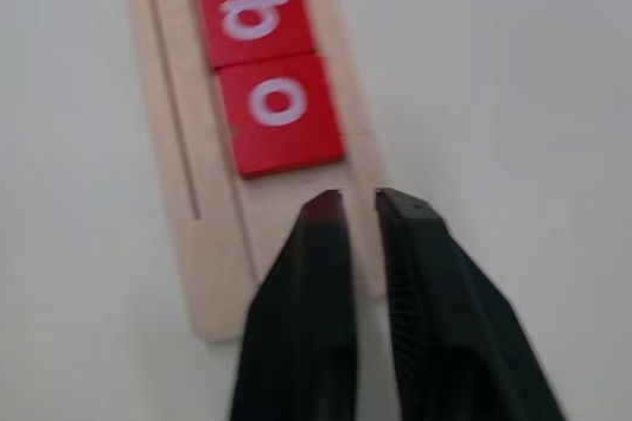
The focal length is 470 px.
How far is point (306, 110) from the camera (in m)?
0.133
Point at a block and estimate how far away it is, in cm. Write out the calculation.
Position in the image: (278, 102)
Endpoints: (270, 60), (291, 168)
Span in pixels = √((291 - 270)² + (168 - 60)²) = 110 px
Real span ≈ 3.2 cm
Depth = focal length × real span / span in pixels = 470 × 3.2 / 110 = 13.7 cm
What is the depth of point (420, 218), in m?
0.079
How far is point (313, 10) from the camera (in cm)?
14.4
